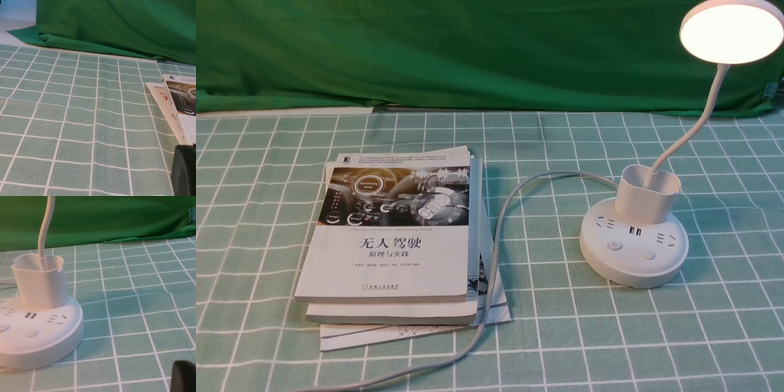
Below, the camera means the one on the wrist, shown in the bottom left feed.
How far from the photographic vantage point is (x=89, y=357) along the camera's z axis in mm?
351

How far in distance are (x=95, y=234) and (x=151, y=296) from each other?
0.793ft

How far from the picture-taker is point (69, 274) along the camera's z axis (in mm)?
534

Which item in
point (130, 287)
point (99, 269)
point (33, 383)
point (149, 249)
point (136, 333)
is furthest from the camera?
point (149, 249)

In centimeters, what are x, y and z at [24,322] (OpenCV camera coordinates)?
(-9.2, 3.5, 37.2)

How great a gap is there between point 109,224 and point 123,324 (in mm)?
297

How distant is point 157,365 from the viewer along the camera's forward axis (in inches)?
13.09

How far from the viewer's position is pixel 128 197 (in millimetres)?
602

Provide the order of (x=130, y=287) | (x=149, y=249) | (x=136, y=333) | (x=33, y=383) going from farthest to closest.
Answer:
(x=149, y=249)
(x=130, y=287)
(x=136, y=333)
(x=33, y=383)

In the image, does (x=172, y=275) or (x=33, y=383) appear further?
(x=172, y=275)

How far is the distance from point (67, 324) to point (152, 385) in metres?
0.123

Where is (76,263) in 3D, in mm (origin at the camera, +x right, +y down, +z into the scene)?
(-41, -59, 568)

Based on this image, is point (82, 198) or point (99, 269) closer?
point (99, 269)

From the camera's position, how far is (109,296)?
46.1 cm

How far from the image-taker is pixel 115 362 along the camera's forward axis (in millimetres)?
342

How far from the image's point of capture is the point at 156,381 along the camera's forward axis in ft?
1.030

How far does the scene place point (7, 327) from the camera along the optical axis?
362 millimetres

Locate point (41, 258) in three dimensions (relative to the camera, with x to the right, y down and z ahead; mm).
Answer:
(-73, -47, 389)

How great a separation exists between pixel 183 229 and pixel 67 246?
0.244 metres

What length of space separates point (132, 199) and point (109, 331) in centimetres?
32.3

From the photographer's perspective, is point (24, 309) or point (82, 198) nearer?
point (24, 309)

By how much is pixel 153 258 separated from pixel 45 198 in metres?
0.244

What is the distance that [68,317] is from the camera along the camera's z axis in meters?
0.372
